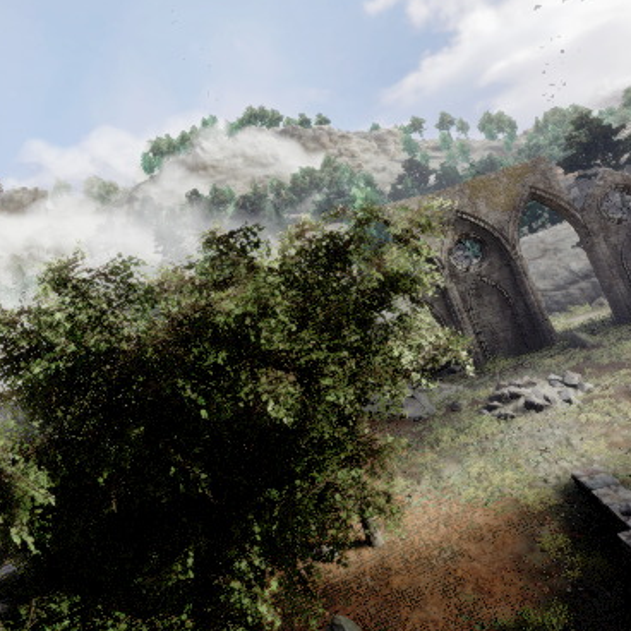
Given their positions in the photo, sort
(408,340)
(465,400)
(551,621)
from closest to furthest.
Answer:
(551,621)
(408,340)
(465,400)

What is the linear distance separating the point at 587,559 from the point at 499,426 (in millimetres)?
8650

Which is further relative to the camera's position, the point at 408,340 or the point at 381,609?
the point at 408,340

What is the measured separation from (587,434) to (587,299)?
1004 inches

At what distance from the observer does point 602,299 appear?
42.7 meters

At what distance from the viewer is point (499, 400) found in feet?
82.1

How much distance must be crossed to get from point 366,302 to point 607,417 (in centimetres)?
1454

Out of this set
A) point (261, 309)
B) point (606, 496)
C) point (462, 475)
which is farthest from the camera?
point (462, 475)

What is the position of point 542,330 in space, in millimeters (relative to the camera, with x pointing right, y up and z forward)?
(11596, -400, 31772)

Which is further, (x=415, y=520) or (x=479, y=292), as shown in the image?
(x=479, y=292)

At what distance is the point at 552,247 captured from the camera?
1847 inches

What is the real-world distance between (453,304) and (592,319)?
429 inches

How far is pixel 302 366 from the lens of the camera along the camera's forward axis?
7.87 metres

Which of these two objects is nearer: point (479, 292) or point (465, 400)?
point (465, 400)

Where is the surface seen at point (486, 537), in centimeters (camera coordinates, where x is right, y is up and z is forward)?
(440, -583, 1698)

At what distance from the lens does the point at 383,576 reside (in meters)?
16.3

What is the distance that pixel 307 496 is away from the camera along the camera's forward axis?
906 centimetres

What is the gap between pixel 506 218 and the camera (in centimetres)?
3187

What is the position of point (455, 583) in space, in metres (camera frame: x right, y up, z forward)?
(3.23, -6.45, 15.48)

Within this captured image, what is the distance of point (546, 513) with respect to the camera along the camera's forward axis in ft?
57.0

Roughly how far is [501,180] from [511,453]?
1663 cm

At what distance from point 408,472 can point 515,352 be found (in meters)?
13.3

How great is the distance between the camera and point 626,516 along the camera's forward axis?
14.7 metres
